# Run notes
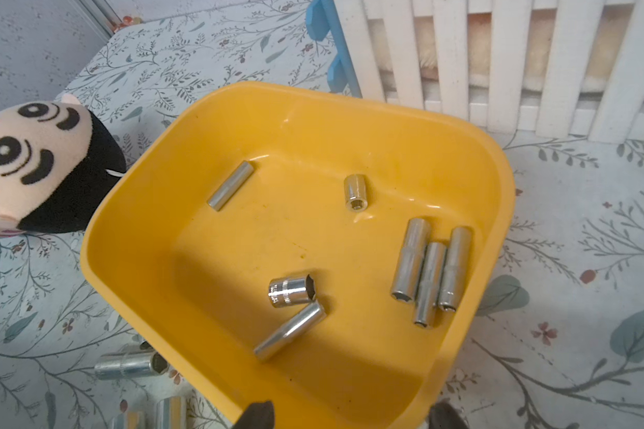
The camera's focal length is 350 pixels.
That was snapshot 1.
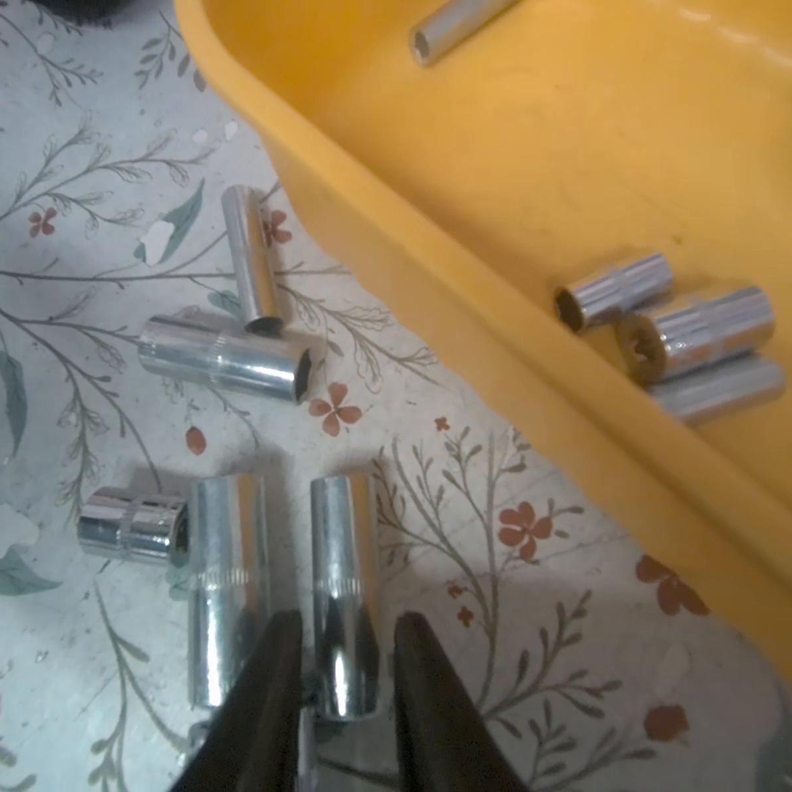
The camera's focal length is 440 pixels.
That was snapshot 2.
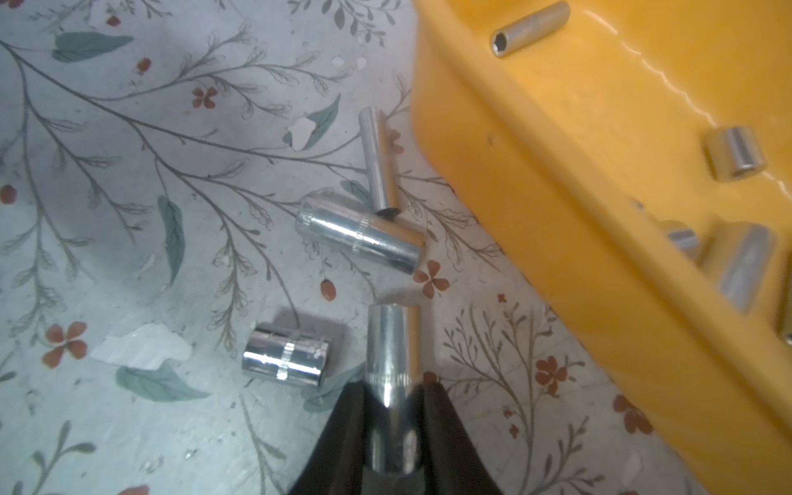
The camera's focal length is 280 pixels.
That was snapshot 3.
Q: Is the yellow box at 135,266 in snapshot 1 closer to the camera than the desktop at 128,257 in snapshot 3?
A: Nope.
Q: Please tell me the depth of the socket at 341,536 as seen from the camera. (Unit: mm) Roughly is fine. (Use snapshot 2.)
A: 109 mm.
